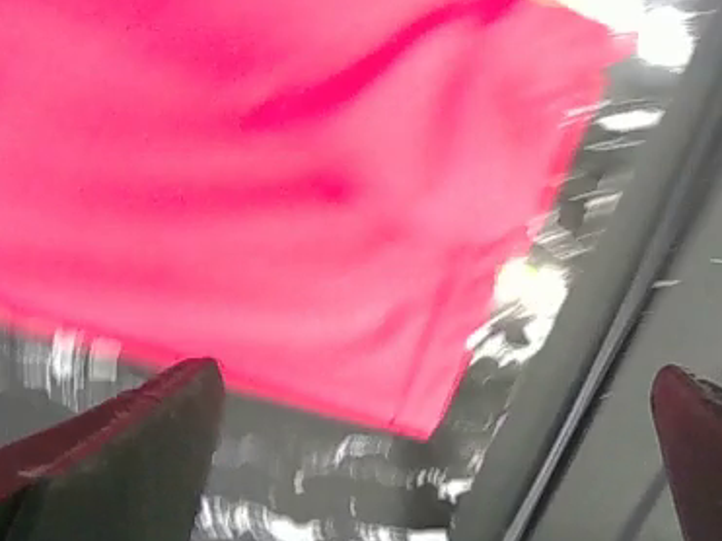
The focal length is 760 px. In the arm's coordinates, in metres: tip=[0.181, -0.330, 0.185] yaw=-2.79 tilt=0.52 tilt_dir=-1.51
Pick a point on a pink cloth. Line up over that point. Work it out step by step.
Pink cloth: at (152, 102)
Spot straight below the gripper: (373, 173)
Gap right in the image ~ -0.083 m
Gap up in the image ~ 0.030 m
Image right, in the arm's axes = (cos(yaw), sin(yaw)) = (cos(-2.79), sin(-2.79)) = (-0.939, -0.344)
Image up, in the arm's axes = (-sin(yaw), cos(yaw)) = (0.344, -0.939)
Move = gap right * image right + gap up * image up = -0.083 * (-0.939, -0.344) + 0.030 * (0.344, -0.939) = (0.088, 0.000) m
New position = tip + move = (0.181, -0.330) + (0.088, 0.000) = (0.269, -0.330) m
Length of the move = sqrt(0.088**2 + 0.000**2) = 0.088 m
Lined up already (within 0.02 m)? 0.088 >= 0.02, so no
